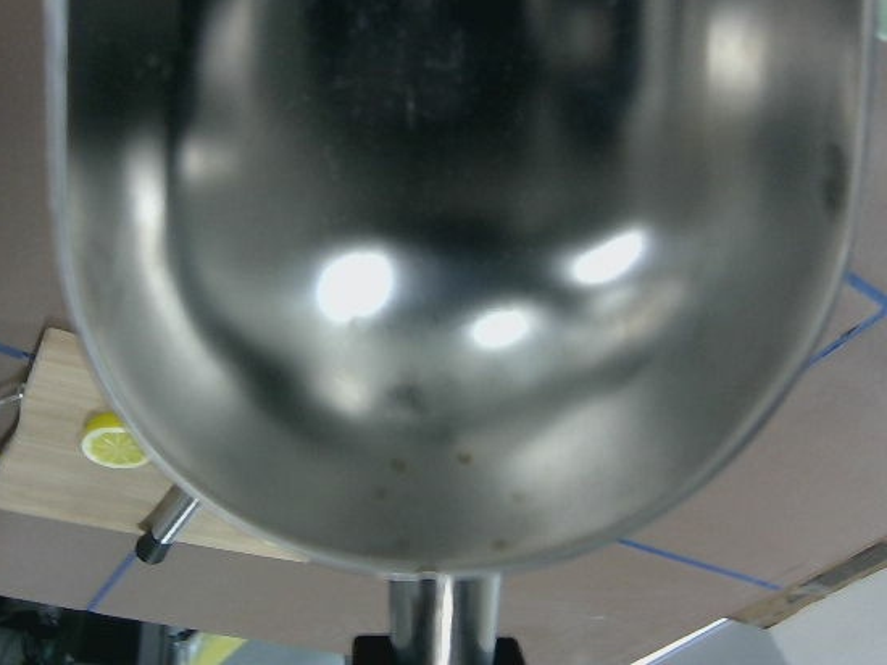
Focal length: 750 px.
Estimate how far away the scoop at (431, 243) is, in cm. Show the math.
Physical size ~ 12.9 cm
Edges: (58, 243), (847, 243)
Size in the image = 847 - 58 = 789 px
Distance = focal length * physical size / size in the image = 750 * 12.9 / 789 = 12.3 cm
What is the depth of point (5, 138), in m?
0.453
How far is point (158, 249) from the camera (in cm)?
11.5
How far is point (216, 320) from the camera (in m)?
0.114
